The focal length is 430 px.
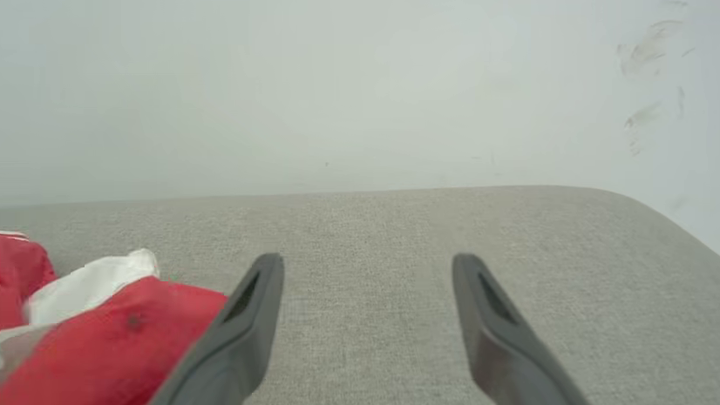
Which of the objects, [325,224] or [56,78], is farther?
[56,78]

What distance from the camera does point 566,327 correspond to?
250 millimetres

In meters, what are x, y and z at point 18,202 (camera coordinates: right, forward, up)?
(-0.476, 0.586, 0.001)

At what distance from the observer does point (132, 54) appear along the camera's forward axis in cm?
51.6

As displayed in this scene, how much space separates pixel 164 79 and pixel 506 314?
0.547 metres

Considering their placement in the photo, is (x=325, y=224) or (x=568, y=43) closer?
(x=325, y=224)

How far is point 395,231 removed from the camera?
1.143ft

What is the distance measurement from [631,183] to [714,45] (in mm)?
198

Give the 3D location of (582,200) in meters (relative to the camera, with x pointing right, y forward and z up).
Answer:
(0.220, 0.420, 0.002)

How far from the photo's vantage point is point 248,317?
0.085m

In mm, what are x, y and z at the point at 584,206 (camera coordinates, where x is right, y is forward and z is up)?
(214, 405, -4)

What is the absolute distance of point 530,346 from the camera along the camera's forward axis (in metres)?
0.075

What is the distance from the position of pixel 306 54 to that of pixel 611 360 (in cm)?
44.9

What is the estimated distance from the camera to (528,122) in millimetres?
578

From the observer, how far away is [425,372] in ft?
0.714

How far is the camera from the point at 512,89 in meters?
0.559

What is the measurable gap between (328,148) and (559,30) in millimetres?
318

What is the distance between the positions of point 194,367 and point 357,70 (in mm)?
502

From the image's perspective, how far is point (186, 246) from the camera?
1.073ft

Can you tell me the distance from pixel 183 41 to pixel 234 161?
0.502ft
